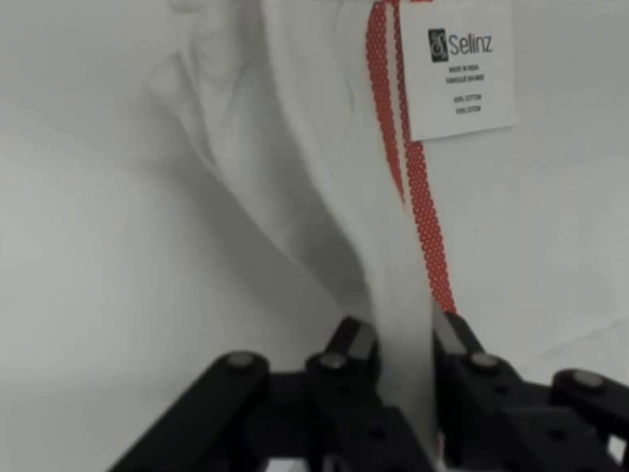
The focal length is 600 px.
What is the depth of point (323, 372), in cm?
12.3
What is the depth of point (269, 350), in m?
0.22
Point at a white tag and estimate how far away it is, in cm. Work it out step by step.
Pixel: (457, 33)
Opposite edges: (404, 72), (514, 66)
Apparent span = sqrt((514 - 404)**2 + (72 - 66)**2) = 110 px
Real span ~ 4.1 cm
Distance = focal length * real span / apparent span = 600 * 4.1 / 110 = 22.4 cm
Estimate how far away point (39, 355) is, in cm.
20.4
